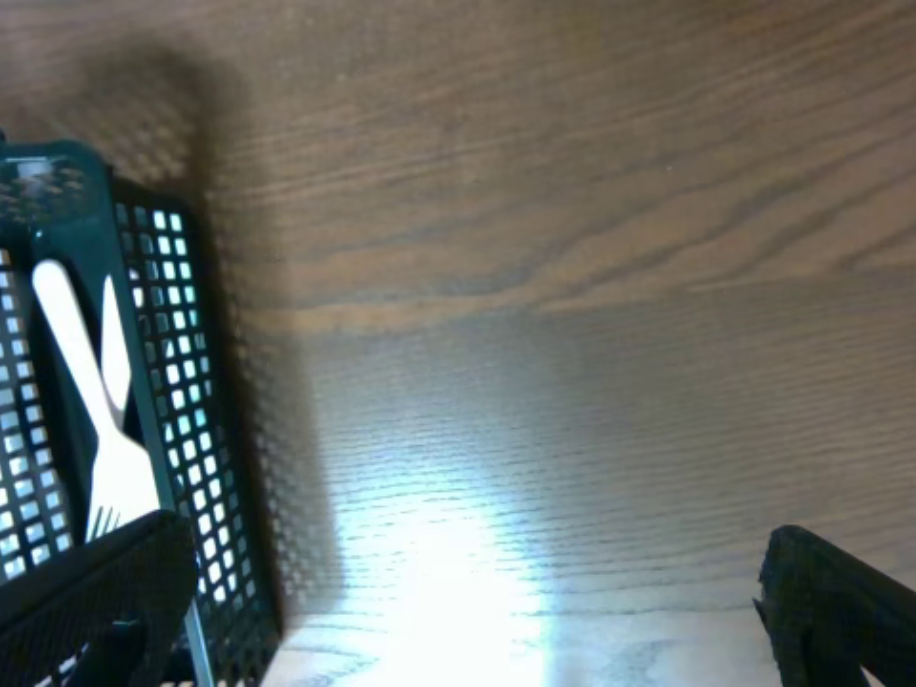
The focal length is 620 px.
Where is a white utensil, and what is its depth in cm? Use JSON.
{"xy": [124, 487], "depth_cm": 33.7}
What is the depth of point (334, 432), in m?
0.337
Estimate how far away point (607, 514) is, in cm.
32.2
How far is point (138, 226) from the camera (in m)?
0.273
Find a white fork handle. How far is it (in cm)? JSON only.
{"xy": [52, 285], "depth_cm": 33.8}
